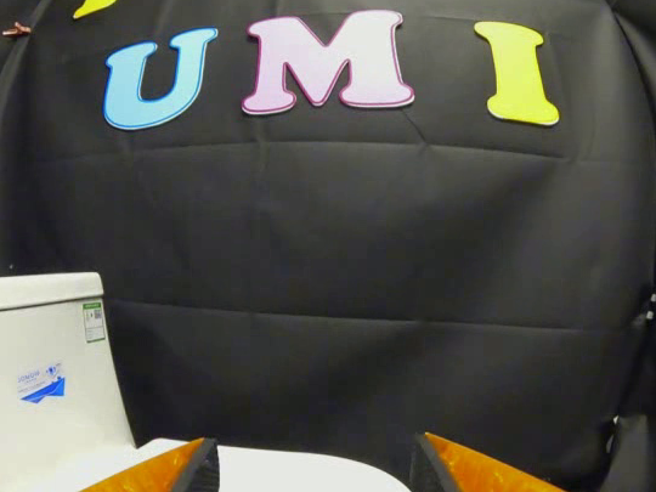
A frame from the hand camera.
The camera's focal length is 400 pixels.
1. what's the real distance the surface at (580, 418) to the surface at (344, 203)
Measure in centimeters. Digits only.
78.3
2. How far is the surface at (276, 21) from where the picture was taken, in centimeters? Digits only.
83.0
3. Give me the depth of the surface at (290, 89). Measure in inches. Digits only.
32.2
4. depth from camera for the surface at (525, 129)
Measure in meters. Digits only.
0.752
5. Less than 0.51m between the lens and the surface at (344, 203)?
no
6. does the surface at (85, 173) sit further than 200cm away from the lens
no
